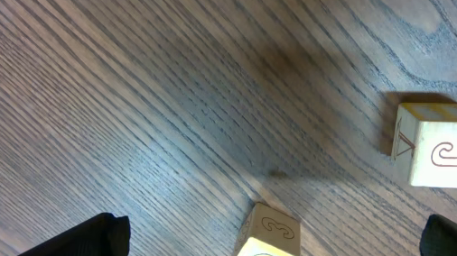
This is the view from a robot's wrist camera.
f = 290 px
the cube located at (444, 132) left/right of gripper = Right
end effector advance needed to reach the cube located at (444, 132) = 0.04 meters
